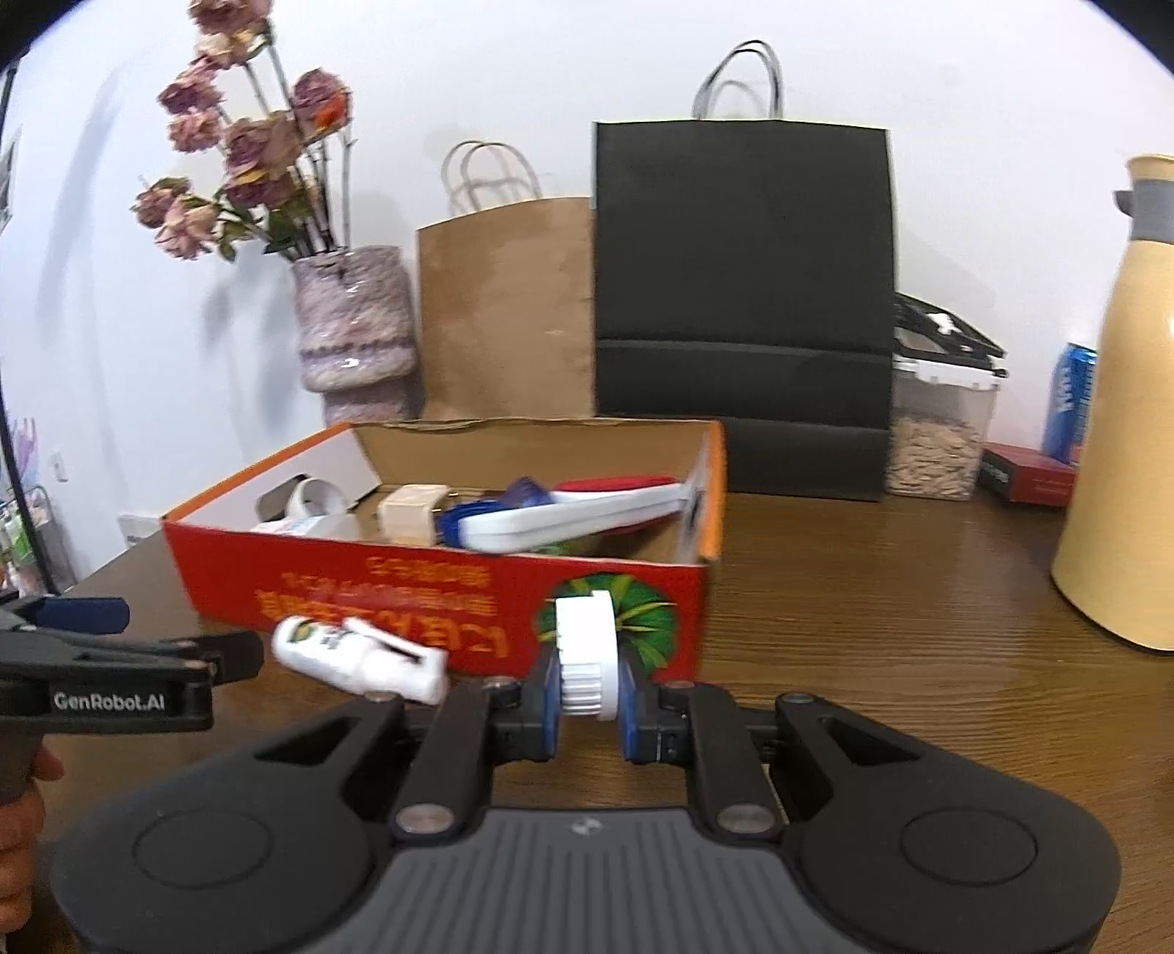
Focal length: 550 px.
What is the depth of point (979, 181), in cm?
36.5
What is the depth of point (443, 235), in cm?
49.8
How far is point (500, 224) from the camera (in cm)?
46.5
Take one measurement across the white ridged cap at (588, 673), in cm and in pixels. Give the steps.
Real size: about 3.1 cm
Edges: (583, 596), (591, 715)
Apparent size = sqrt((591 - 583)^2 + (715 - 596)^2) = 119 px
